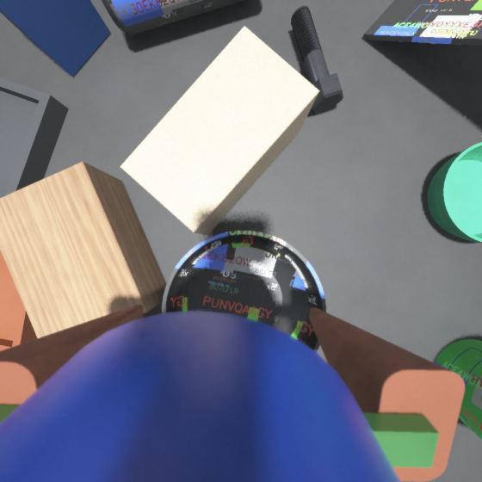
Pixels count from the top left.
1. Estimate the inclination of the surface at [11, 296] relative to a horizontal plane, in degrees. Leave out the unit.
0
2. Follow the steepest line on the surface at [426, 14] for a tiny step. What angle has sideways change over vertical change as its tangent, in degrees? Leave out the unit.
58
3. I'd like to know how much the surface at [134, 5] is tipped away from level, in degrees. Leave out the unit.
84
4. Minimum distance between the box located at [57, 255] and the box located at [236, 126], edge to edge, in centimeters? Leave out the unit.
2.4
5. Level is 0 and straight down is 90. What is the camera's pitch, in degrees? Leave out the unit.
89
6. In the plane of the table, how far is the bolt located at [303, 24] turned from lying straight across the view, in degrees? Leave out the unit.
73
